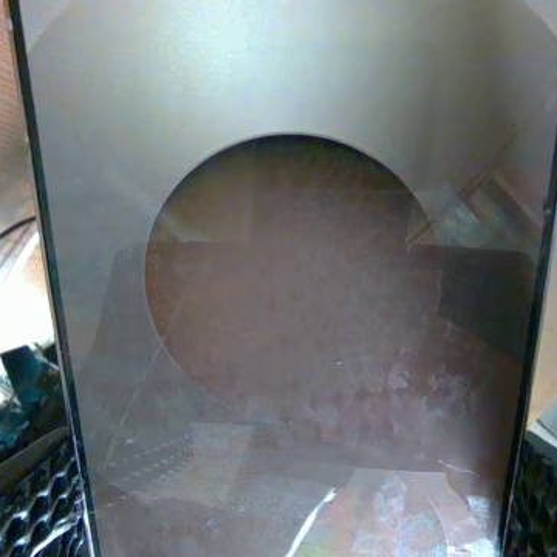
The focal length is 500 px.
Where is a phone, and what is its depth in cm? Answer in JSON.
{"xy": [299, 152], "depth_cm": 7.4}
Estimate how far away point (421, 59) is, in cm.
6.9
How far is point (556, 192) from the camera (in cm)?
7.4
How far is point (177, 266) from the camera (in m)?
0.080
